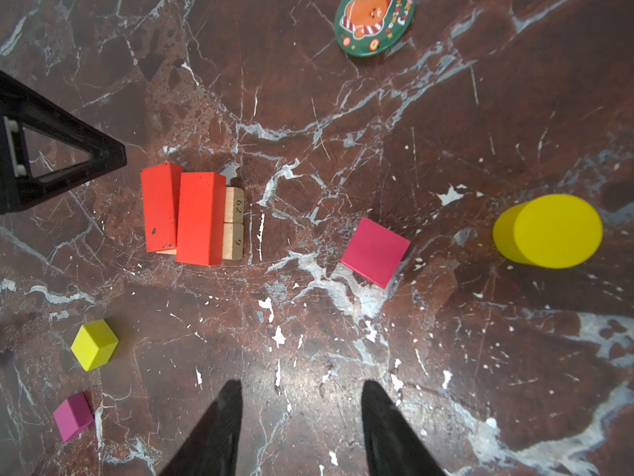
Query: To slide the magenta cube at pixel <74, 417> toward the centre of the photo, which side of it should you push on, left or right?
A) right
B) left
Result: B
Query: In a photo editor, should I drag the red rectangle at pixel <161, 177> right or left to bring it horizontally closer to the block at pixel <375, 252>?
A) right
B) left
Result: A
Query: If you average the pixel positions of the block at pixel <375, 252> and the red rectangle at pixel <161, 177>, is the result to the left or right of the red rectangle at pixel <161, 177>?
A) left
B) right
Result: B
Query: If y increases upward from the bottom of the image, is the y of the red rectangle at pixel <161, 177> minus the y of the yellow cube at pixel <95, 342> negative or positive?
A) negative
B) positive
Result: B
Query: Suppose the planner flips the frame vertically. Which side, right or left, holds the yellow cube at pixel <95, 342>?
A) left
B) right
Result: A
